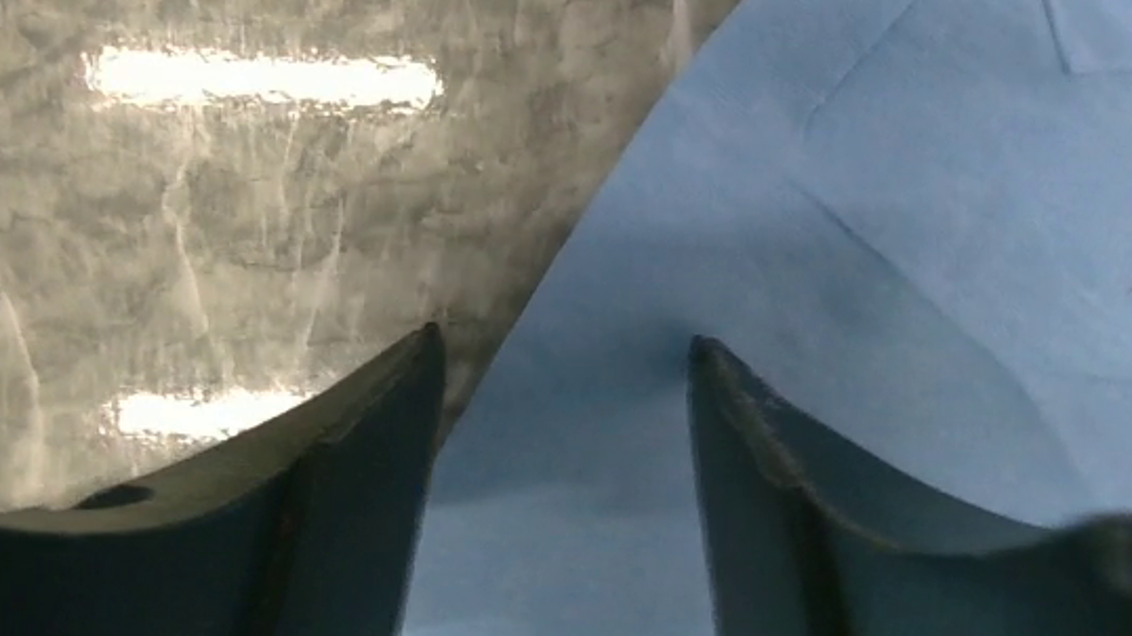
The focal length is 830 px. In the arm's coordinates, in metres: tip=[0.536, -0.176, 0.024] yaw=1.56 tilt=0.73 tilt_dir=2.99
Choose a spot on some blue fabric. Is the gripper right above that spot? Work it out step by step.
Blue fabric: at (958, 175)
Where the gripper would land: (561, 342)
Offset right in the picture ≈ 0.076 m
Offset up in the picture ≈ 0.033 m
Picture right, in the arm's axes = (cos(yaw), sin(yaw)) = (cos(1.56), sin(1.56)) = (0.011, 1.000)
Picture up, in the arm's axes = (-sin(yaw), cos(yaw)) = (-1.000, 0.011)
Move = offset right × picture right + offset up × picture up = 0.076 × (0.011, 1.000) + 0.033 × (-1.000, 0.011) = (-0.032, 0.076) m
Target = tip + move = (0.536, -0.176) + (-0.032, 0.076) = (0.504, -0.100) m
Distance to move = √((-0.032)² + 0.076²) = 0.082 m
Lined up (within 0.02 m)? 0.082 ≥ 0.02, so no
